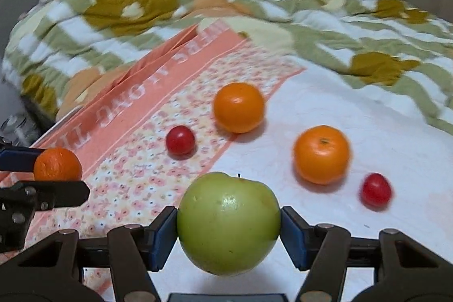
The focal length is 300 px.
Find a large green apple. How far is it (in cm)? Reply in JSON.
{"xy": [227, 217], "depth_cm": 11.8}
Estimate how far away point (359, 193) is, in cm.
27.4
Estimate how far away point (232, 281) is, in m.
0.228
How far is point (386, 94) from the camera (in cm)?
58.9
